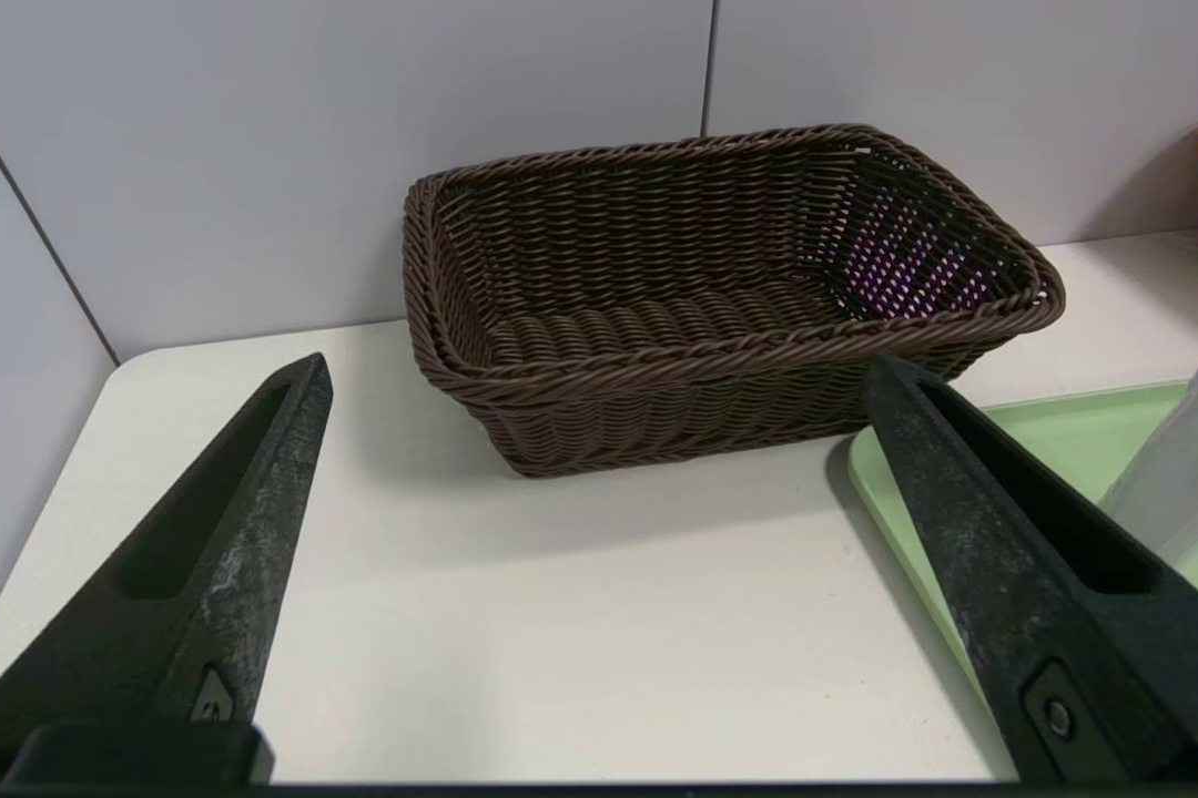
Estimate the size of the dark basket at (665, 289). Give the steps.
Actual size ~ 29.5 cm
Edge pixels: (410, 331), (1039, 253)
Size in pixels = sqrt((1039 - 410)**2 + (331 - 253)**2) = 634 px
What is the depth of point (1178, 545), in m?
0.289
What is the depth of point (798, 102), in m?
0.430
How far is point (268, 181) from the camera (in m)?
0.423
